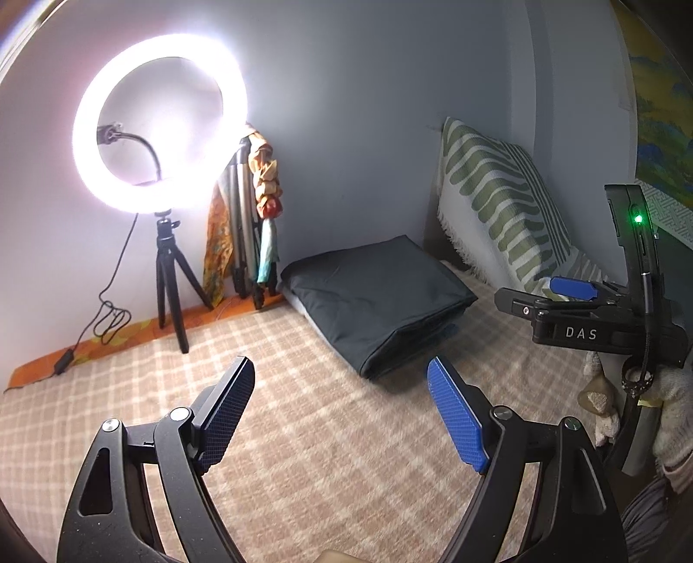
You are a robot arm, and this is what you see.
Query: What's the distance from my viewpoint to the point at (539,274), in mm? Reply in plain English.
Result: 518 mm from the camera.
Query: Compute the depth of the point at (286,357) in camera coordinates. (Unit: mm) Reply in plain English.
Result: It's roughly 377 mm from the lens.
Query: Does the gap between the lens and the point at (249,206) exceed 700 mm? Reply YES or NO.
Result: NO
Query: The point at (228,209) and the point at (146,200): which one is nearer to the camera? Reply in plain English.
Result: The point at (146,200) is nearer the lens.
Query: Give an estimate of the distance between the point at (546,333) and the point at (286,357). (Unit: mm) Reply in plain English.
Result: 334 mm
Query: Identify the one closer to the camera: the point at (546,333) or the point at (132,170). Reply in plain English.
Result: Closer: the point at (546,333)
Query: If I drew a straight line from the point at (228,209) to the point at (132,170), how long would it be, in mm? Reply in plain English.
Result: Best guess: 191 mm.
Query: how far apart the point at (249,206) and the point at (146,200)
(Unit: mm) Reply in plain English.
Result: 168 mm or so.
